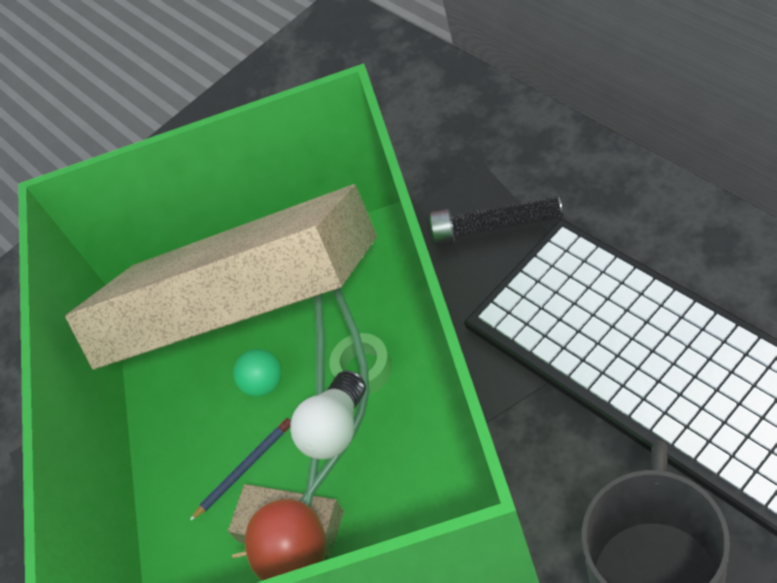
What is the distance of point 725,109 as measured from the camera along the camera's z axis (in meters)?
1.036

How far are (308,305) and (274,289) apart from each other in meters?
0.186

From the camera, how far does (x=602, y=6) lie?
1067 mm

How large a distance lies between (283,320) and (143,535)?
21.8cm

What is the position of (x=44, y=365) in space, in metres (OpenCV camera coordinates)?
(-0.253, 0.055, 0.735)

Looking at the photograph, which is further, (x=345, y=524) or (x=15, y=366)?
(x=15, y=366)

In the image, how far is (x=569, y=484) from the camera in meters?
0.751

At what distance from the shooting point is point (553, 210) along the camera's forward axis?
0.872 m

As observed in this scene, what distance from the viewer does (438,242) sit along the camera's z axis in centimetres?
88.5

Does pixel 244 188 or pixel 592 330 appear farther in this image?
pixel 244 188

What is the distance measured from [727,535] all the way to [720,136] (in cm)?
57.7

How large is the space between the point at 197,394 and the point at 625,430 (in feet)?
1.195

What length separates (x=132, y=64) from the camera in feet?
6.919

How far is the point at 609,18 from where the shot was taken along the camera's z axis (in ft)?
3.523

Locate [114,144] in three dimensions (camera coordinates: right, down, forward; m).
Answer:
(-0.544, -0.291, 1.983)

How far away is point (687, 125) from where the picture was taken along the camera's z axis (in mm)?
1104

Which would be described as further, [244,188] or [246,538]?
[244,188]
